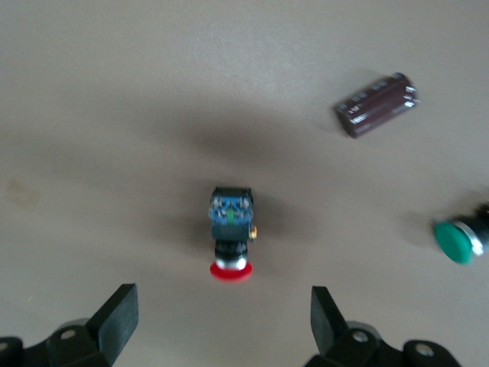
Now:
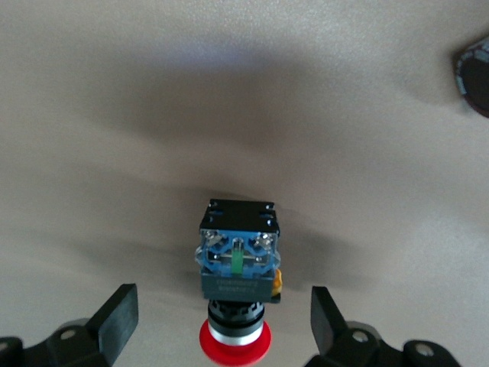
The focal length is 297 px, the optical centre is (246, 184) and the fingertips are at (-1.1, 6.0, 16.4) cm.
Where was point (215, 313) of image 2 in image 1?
[218, 249]
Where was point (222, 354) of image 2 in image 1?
[223, 275]
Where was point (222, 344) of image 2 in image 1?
[223, 269]
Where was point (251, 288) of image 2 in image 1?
[238, 232]
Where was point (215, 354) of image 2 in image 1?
[219, 276]
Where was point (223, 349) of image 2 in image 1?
[223, 273]
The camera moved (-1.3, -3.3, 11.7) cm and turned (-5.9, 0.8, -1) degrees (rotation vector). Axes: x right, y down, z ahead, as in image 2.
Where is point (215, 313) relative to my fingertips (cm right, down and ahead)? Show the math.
Match in image 1: (218, 249)
Lens distortion: small
With the camera's turn undone = (218, 249) rotated by (5.9, -0.8, 1) degrees = (213, 217)
Disparity in y = 217 - 313 = -96 px
Pixels from centre = 217 - 184 = 33 px
Depth = (focal length * move down - pixels from centre * move ahead) / disparity = (297 * (-3.3) - 33 * 11.7) / (-96) = (-980.1 - 386.1) / (-96) = -1366.2 / (-96) = 14.2 cm
Right of the camera = (x - centre x) * depth / focal length = (215 - 246) * 14.2 / 297 = -1.5 cm
Down from the camera = (y - centre y) * depth / focal length = (313 - 184) * 14.2 / 297 = 6.2 cm
From the fingertips = (right, down, depth) - fingertips = (-1.5, 6.2, 14.2) - (-1.1, 6.0, 16.4) = (-0.4, 0.2, -2.2) cm
If I closed now, would that point be between the fingertips? yes
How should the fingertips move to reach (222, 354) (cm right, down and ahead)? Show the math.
Match in image 1: (223, 275)
Lens distortion: small
With the camera's turn undone = (223, 275) rotated by (5.9, -0.8, 1) degrees = (218, 242)
Disparity in y = 242 - 354 = -112 px
Pixels from centre = 242 - 184 = 58 px
Depth = (focal length * move down - pixels from centre * move ahead) / disparity = (297 * (-3.3) - 58 * 11.7) / (-112) = (-980.1 - 678.6) / (-112) = -1658.7 / (-112) = 14.8 cm
Right of the camera = (x - centre x) * depth / focal length = (222 - 246) * 14.8 / 297 = -1.2 cm
Down from the camera = (y - centre y) * depth / focal length = (354 - 184) * 14.8 / 297 = 8.5 cm
From the fingertips = (right, down, depth) - fingertips = (-1.2, 8.5, 14.8) - (-1.1, 6.0, 16.4) = (-0.1, 2.5, -1.6) cm
If I closed now, would that point be between the fingertips? no
